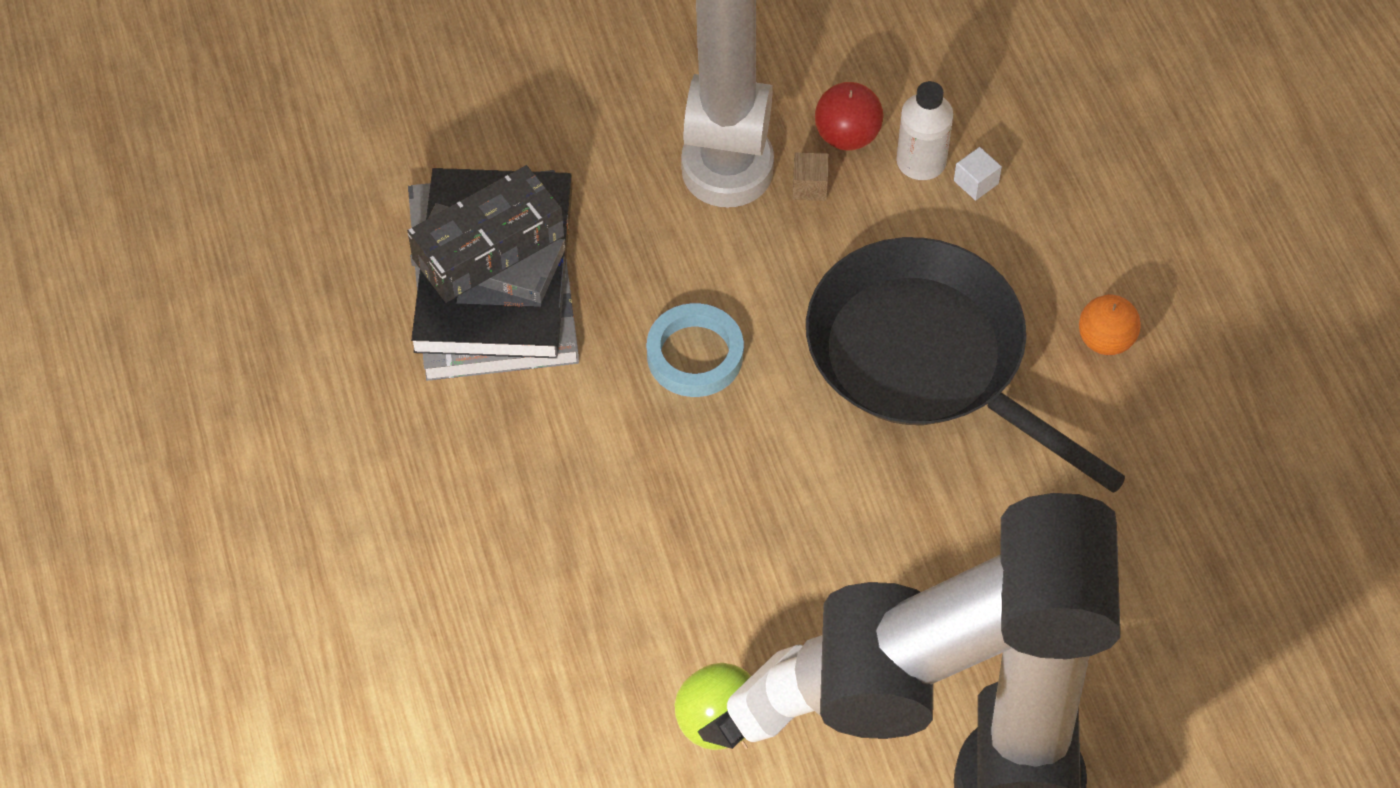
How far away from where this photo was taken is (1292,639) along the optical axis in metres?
2.57

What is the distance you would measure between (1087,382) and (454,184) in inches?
29.02

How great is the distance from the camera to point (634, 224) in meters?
2.84

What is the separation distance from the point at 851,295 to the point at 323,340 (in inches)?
23.10

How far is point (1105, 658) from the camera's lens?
2559 mm

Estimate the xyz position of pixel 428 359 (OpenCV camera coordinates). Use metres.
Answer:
(-0.295, -0.037, 2.714)

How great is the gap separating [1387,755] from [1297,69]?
2.850ft

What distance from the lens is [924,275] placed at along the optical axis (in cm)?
279.1

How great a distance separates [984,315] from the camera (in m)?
2.77

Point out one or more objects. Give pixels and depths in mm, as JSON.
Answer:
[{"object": "box", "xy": [486, 233], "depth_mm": 2674}]

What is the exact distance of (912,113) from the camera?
2790 mm

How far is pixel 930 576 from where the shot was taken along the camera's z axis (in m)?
2.61

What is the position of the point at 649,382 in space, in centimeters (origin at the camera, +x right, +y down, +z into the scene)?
(-5.5, -1.3, 272.9)

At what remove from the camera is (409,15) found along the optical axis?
2992 millimetres

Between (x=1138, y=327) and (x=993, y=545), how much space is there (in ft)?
0.98

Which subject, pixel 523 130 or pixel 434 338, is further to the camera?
pixel 523 130

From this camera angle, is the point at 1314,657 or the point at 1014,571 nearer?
the point at 1014,571

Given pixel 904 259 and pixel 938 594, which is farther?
pixel 904 259
